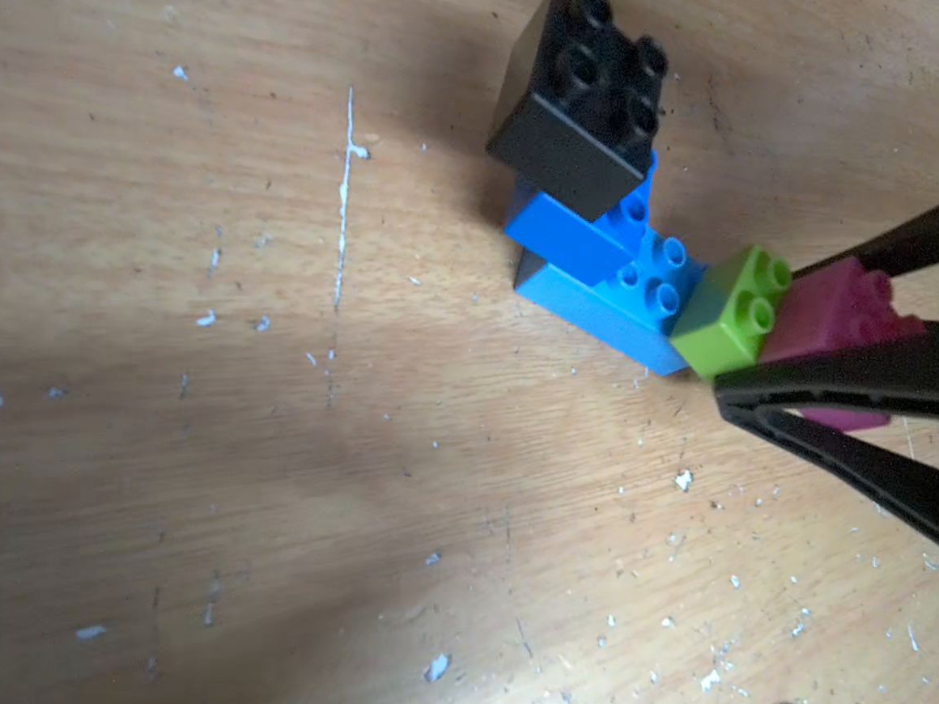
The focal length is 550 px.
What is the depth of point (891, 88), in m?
0.330
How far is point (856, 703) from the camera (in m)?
0.217
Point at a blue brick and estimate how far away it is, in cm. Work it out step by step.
Location: (584, 248)
Edge pixels: (513, 238), (649, 215)
Size in the image = sqrt((649 - 513)^2 + (238 - 215)^2) = 138 px
Real size: about 3.7 cm
Depth = focal length * real size / size in the image = 550 * 3.7 / 138 = 14.7 cm
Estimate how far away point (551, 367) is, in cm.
17.1
